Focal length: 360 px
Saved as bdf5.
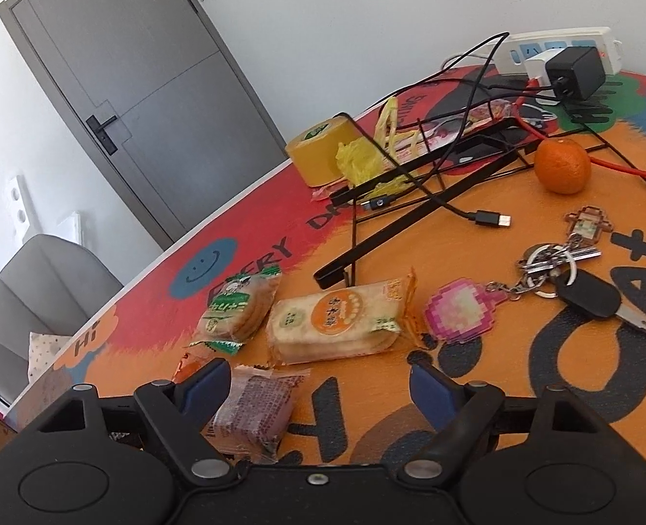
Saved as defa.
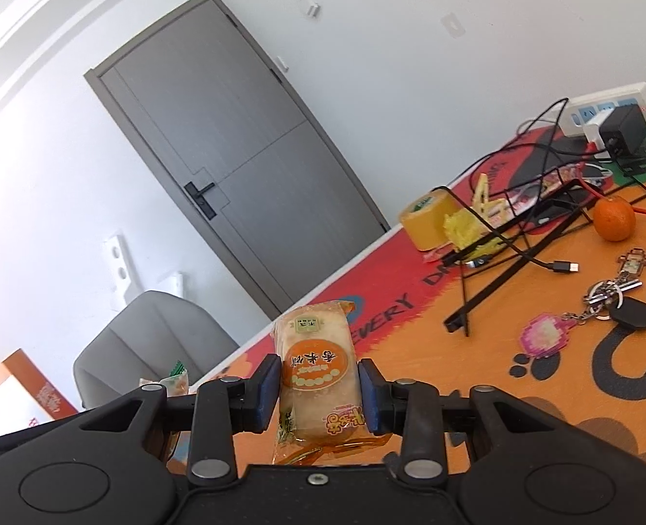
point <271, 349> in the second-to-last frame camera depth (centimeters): 21
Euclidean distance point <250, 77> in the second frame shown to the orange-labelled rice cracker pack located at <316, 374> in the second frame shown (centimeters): 201
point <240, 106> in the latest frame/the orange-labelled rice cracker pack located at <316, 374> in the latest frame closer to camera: orange-labelled rice cracker pack located at <316, 374> in the latest frame
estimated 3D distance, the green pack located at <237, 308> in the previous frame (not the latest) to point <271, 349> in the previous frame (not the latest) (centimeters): 5
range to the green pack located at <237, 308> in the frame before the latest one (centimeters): 25
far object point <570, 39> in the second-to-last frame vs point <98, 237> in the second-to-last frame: point <98, 237> in the second-to-last frame
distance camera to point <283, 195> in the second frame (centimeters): 195
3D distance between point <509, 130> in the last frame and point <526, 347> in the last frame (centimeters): 67
